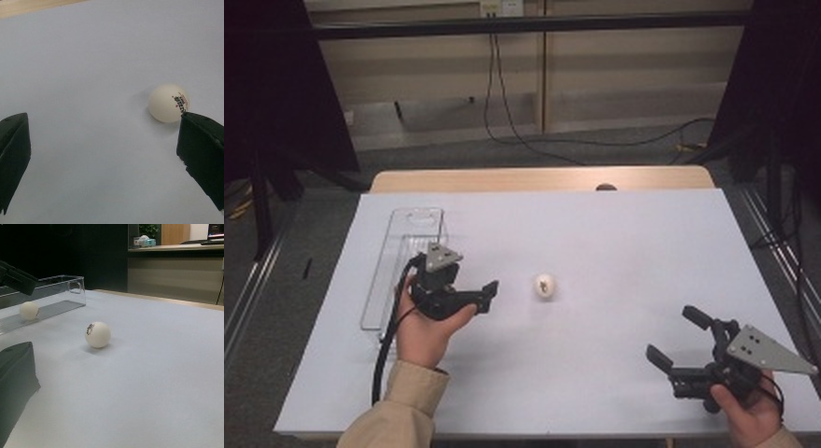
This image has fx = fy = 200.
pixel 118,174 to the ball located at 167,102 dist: 0.08 m
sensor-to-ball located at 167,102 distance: 0.20 m
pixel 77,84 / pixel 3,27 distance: 0.15 m
